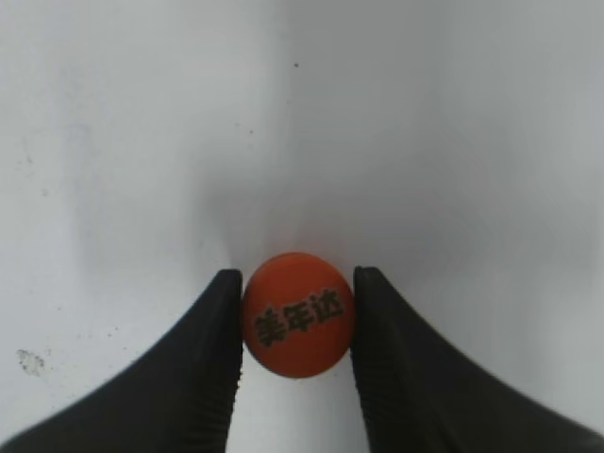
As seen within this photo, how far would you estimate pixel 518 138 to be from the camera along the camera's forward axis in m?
0.119

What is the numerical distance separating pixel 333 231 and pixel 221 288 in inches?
1.41

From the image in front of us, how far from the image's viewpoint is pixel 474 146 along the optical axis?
12.0 centimetres

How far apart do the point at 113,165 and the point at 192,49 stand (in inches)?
1.44

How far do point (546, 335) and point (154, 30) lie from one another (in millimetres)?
133

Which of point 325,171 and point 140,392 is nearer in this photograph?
point 140,392

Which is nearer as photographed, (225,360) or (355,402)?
(225,360)

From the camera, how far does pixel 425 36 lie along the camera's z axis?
4.51 inches

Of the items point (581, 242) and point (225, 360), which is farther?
point (581, 242)

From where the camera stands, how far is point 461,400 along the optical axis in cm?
6.6

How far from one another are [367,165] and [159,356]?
2.72 inches

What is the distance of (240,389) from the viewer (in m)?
0.136

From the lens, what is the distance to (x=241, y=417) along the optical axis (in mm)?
138

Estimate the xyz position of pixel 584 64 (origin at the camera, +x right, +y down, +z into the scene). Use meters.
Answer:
(0.069, -0.036, 0.115)

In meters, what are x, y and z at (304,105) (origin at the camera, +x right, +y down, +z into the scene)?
(0.000, -0.027, 0.118)

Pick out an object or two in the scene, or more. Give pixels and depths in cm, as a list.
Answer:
- orange cap (299,314): 11.1 cm

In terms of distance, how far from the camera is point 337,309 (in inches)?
4.44

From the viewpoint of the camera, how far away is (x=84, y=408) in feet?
0.215
